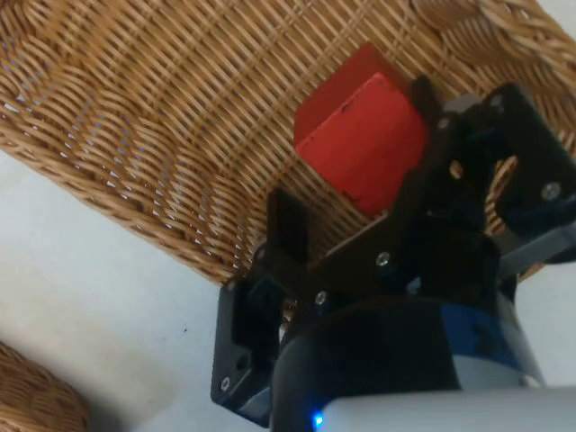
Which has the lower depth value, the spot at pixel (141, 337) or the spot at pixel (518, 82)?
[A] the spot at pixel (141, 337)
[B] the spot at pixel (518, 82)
B
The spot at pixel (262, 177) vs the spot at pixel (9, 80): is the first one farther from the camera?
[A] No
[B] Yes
B
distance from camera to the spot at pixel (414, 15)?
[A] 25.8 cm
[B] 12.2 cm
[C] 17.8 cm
A
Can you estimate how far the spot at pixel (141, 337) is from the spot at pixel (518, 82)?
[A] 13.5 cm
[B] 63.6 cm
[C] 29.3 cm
C
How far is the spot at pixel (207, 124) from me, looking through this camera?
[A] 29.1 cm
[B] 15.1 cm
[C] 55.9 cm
A
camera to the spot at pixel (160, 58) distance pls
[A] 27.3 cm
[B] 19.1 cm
A
